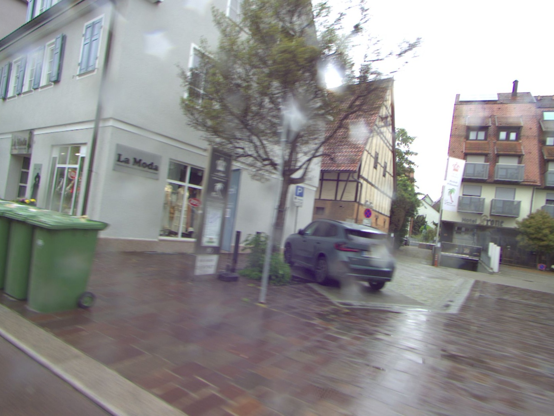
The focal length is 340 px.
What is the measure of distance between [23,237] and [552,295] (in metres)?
16.9

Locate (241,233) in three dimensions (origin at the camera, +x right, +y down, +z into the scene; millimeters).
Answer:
(-1018, 715, 9859)

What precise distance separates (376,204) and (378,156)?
3.25 metres

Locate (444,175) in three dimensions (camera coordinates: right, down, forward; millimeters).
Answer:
(15225, -2814, 30359)

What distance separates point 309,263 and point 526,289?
37.4ft

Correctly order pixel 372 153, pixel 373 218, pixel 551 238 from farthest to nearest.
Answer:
pixel 551 238, pixel 373 218, pixel 372 153

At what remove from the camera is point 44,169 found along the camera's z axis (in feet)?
34.7

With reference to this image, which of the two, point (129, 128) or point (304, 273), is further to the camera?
point (304, 273)

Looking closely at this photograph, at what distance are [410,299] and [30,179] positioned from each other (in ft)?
39.2

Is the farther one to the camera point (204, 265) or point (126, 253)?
point (126, 253)

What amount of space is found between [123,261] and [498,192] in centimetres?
3056

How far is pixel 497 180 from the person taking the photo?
90.4 feet

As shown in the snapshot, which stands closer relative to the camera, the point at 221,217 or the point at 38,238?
the point at 38,238

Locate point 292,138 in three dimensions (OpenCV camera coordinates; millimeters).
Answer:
(262, -1120, 5800)

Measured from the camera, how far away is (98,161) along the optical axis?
857cm

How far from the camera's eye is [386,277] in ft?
27.3

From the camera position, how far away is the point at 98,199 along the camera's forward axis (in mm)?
8354

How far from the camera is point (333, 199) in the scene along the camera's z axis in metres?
20.7

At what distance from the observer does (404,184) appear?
29111mm

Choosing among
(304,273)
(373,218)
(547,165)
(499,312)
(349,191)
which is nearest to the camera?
(499,312)

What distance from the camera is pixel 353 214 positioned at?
64.7ft

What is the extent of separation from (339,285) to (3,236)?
22.8 ft

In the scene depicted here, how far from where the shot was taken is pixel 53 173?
1061 cm
